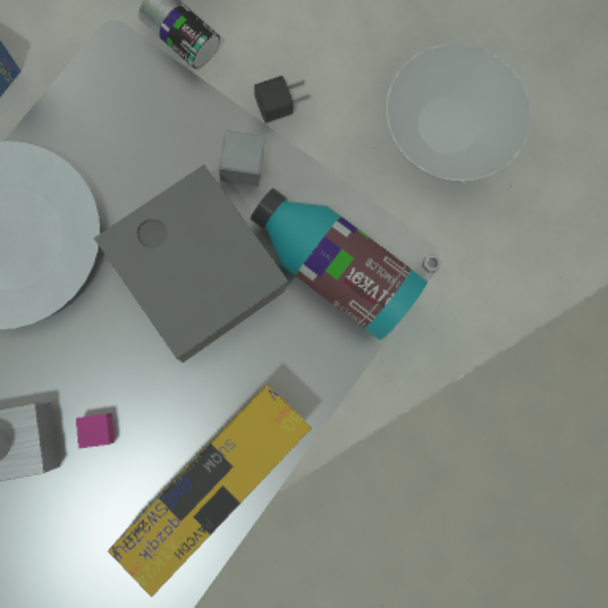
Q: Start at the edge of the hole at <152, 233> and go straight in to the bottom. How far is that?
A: About 0.5 centimetres
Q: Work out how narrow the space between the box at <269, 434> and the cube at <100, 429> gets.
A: About 5.2 centimetres
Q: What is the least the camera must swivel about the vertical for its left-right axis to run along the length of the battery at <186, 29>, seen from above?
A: About 42 degrees
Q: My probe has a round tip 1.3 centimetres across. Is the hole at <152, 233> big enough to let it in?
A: Yes
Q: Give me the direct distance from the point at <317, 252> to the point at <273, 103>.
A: About 13.5 centimetres
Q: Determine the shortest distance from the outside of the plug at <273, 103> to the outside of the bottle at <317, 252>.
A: About 6.5 centimetres
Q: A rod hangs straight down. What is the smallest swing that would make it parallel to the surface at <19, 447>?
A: About 89 degrees
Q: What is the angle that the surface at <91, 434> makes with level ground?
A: About 0 degrees
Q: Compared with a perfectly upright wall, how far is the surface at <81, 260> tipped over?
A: About 65 degrees
